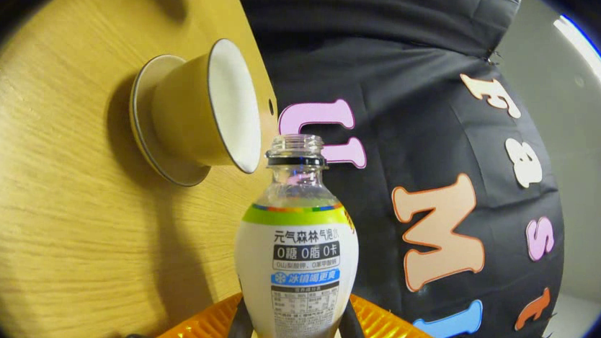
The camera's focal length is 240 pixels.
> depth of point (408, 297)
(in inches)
22.0 inches
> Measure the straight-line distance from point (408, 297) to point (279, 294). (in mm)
710 millimeters
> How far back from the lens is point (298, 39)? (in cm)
82.7 centimeters
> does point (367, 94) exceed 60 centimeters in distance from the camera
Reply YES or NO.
YES
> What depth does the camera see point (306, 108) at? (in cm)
87.2 centimeters
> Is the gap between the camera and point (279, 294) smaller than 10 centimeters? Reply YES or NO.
YES
